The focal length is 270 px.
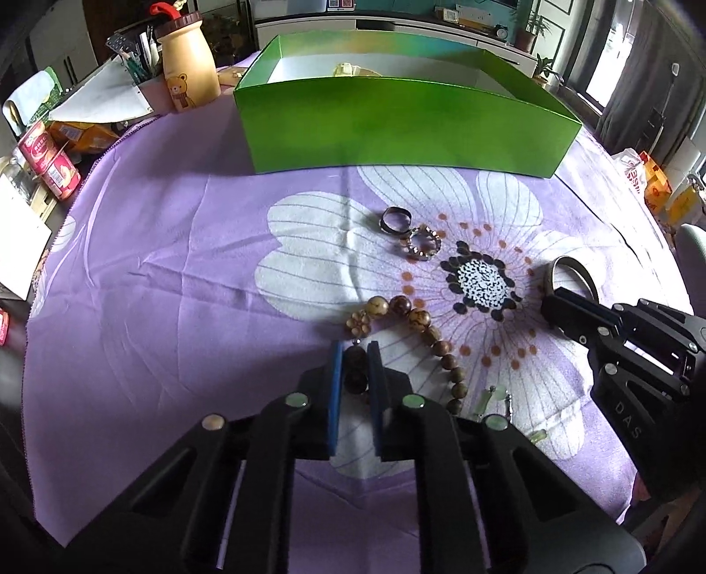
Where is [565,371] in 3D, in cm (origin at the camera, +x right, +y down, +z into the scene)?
(13.2, 5.7, 12.3)

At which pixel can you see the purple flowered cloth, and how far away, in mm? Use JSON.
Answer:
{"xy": [177, 274], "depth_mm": 145}

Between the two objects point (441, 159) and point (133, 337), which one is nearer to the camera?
point (133, 337)

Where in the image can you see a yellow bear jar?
[188,66]

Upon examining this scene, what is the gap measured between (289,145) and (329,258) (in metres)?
0.088

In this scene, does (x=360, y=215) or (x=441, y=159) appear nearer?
(x=360, y=215)

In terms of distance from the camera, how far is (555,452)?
10.0 cm

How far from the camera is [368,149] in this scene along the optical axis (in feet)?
0.591

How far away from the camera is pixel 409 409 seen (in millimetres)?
75

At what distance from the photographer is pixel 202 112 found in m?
0.249

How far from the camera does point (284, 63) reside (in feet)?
0.824

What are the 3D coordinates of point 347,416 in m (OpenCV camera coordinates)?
(-0.003, 0.064, 0.115)

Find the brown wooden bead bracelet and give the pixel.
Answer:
(419, 319)

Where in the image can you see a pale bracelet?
[349, 69]

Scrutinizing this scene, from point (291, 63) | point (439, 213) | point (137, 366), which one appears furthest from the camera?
point (291, 63)

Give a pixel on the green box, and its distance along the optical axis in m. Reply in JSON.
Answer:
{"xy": [406, 128], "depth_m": 0.164}

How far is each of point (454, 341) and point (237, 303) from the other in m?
0.119

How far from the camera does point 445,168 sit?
19.9 centimetres

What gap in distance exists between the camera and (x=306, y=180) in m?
0.184

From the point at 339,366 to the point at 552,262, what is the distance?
0.546 ft

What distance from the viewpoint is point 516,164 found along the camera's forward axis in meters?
0.192

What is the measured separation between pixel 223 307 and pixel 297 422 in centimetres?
9.0
